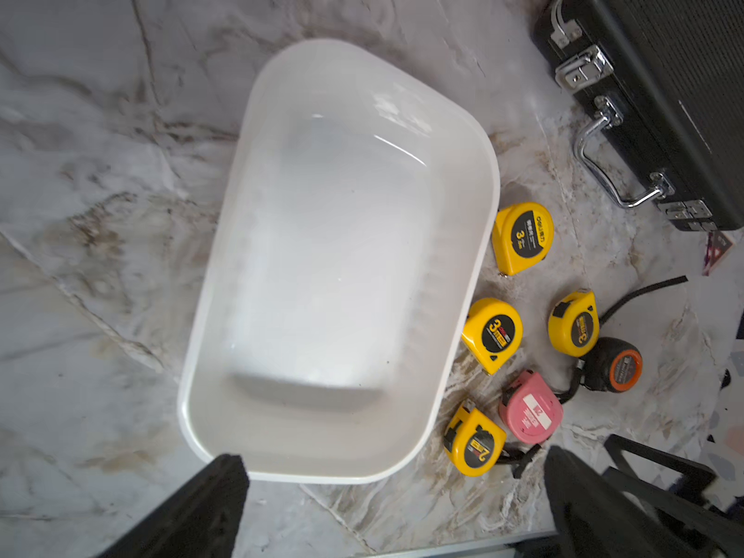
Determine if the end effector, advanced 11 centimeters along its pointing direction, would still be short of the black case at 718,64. Yes
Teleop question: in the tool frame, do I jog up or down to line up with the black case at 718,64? Up
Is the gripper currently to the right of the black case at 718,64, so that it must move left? No
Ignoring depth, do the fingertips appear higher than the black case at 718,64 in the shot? No
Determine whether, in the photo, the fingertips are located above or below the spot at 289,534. Above
